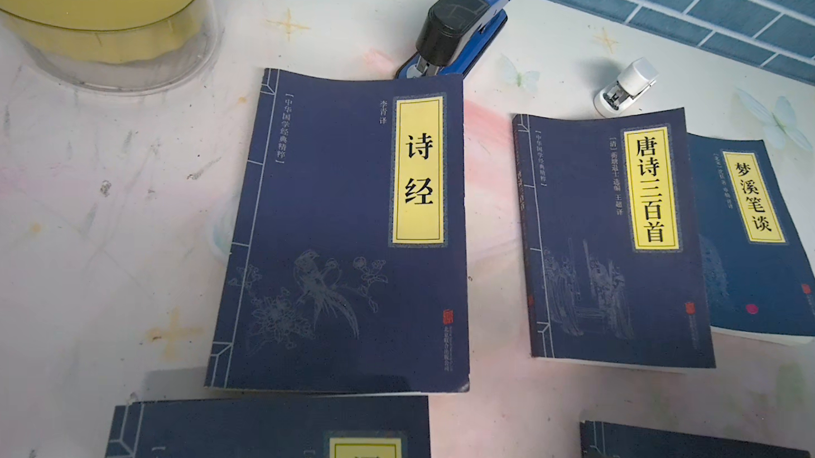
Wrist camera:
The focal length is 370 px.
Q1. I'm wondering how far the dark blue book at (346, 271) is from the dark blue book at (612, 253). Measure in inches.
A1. 7.4 inches

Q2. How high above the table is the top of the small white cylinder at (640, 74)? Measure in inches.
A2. 1.7 inches

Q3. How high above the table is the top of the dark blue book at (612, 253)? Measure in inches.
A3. 1.9 inches

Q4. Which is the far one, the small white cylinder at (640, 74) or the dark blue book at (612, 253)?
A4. The small white cylinder

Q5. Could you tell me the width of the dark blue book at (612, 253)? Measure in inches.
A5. 5.0 inches

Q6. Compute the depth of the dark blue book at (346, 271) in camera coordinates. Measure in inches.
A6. 8.1 inches

